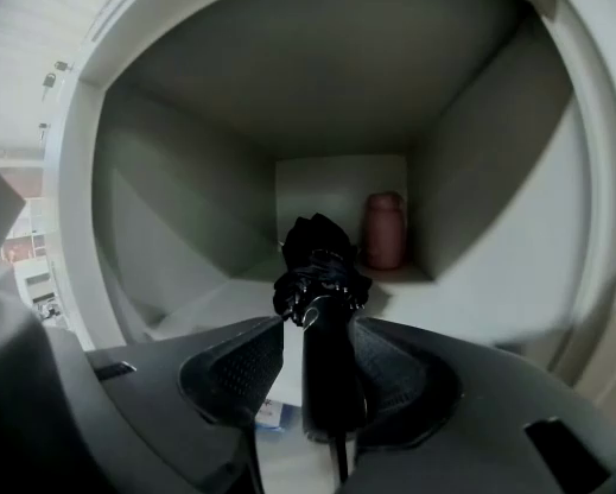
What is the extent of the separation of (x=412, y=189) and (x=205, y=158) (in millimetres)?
358

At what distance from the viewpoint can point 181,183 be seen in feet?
0.608

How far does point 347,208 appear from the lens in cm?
37.6

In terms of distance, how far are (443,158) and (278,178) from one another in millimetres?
345

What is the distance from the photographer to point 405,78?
111 millimetres

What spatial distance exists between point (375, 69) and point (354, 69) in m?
0.020

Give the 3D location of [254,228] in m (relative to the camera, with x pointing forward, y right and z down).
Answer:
(0.349, -0.106, -0.035)

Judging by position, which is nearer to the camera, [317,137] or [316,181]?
[317,137]

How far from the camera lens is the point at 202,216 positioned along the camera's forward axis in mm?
226

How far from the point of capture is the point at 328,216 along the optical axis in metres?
0.391

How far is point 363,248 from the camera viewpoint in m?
0.343

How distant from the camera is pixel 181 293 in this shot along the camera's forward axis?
19.7 cm

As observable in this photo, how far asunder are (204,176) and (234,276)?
16.5cm

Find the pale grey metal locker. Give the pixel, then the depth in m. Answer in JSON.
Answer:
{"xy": [340, 80], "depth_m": 0.127}

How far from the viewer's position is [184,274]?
8.01 inches

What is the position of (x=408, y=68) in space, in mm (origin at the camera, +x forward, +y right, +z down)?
(96, 85, -154)

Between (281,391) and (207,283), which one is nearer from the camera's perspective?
(281,391)

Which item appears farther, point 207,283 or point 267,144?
point 267,144
